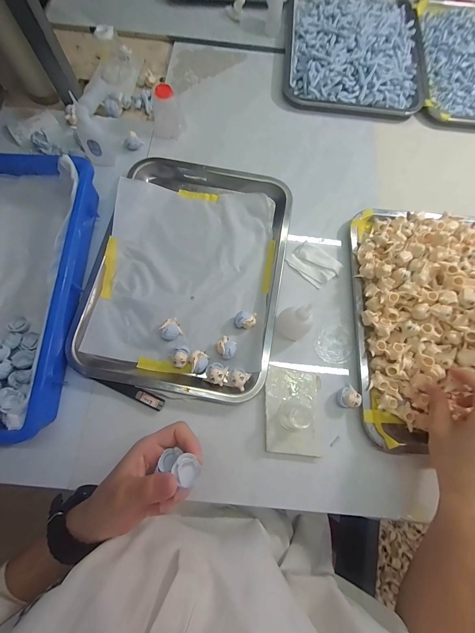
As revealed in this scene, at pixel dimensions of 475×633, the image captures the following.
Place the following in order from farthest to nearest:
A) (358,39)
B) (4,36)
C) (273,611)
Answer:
(358,39) > (4,36) > (273,611)

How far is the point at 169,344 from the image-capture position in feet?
1.181

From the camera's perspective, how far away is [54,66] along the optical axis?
1.423ft

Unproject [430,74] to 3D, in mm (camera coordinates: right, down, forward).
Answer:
(378, -475, 520)

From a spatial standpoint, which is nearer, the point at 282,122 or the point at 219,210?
the point at 219,210

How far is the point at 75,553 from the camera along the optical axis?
0.760ft

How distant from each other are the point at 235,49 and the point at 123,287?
0.556m

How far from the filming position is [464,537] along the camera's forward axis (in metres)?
0.248

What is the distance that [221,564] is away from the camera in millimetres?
241

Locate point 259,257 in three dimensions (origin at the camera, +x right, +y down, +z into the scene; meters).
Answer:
(0.033, -0.090, 0.402)

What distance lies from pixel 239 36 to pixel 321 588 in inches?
36.95

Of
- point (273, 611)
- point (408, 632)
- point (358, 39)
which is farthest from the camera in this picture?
point (358, 39)

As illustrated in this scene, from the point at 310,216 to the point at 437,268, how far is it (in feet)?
0.642

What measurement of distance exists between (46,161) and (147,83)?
281 mm

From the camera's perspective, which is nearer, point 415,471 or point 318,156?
point 415,471

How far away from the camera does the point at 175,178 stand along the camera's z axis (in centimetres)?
43.4

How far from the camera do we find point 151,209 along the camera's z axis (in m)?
0.411

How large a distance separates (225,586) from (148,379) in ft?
0.707

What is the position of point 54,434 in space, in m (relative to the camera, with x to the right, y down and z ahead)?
(-0.230, 0.148, 0.332)

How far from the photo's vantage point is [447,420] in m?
0.277

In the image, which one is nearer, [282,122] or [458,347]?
[458,347]

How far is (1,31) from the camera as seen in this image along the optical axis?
0.394 metres

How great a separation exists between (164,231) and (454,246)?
1.388ft
